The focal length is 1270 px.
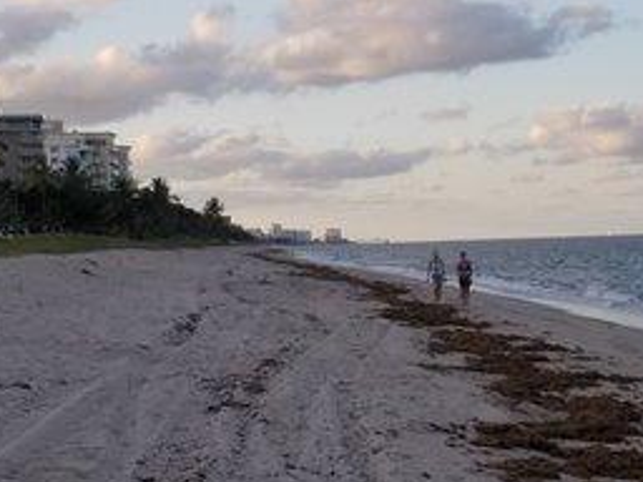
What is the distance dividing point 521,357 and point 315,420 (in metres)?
11.4

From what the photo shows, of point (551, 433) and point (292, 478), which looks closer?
point (292, 478)

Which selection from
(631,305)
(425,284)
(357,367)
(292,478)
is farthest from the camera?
(425,284)

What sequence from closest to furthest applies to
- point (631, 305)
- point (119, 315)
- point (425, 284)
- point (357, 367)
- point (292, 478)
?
1. point (292, 478)
2. point (357, 367)
3. point (119, 315)
4. point (631, 305)
5. point (425, 284)

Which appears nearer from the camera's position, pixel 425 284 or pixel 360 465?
pixel 360 465

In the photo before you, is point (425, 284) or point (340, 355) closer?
point (340, 355)

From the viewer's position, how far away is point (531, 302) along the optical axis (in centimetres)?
5284

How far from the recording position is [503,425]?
50.3 feet

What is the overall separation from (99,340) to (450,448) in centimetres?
1022

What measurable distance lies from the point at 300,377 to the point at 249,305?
19.0 m

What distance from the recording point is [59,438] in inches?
485

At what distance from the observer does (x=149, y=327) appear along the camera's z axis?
85.9ft

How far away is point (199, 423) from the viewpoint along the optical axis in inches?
545

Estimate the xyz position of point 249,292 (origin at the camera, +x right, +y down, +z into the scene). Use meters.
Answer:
(-2.63, 1.91, 47.11)

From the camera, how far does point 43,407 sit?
46.6 ft

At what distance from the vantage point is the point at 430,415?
15.9m

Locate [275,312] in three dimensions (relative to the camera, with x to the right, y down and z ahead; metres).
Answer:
(-1.28, 1.98, 35.19)

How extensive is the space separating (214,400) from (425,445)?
3470 mm

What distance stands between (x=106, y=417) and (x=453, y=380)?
27.2 ft

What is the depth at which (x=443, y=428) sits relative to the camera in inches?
588

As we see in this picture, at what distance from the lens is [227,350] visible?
22803 millimetres

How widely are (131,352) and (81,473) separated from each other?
1030cm

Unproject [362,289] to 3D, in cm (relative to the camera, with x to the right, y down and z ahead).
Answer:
(186, 219, 5664)
